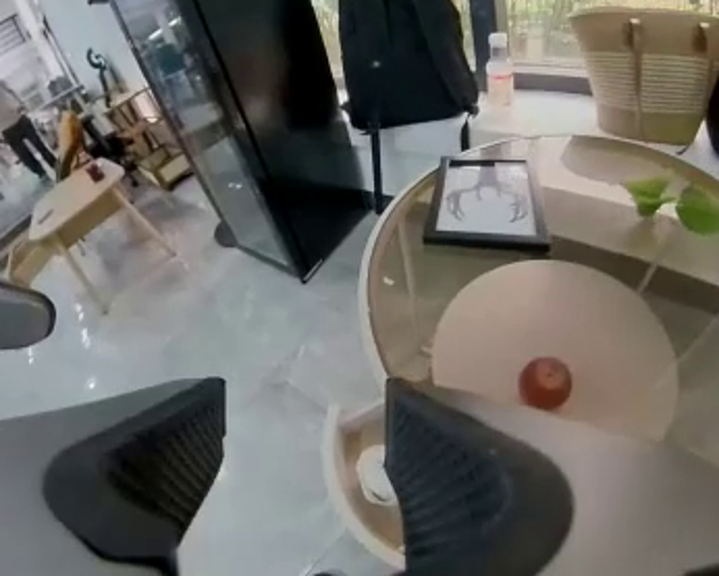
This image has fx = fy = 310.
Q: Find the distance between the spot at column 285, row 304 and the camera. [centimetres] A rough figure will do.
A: around 111 centimetres
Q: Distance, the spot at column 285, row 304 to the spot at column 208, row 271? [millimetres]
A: around 490 millimetres
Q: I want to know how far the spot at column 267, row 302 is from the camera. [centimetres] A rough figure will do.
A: around 113 centimetres
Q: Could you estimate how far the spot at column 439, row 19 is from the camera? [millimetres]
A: around 673 millimetres
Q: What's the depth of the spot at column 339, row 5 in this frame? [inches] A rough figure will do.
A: around 28 inches
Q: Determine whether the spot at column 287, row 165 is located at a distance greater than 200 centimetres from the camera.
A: no
